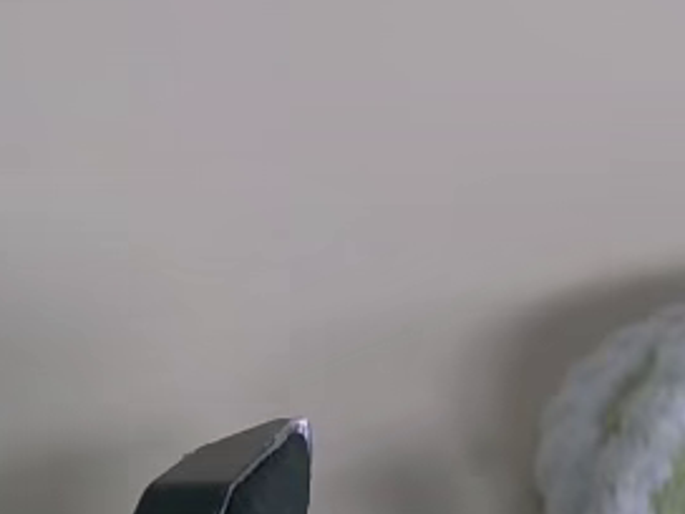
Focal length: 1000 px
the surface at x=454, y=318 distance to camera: 0.159 m.
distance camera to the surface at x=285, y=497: 0.092 m.
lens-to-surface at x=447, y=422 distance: 0.147 m.
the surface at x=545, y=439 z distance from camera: 0.142 m.
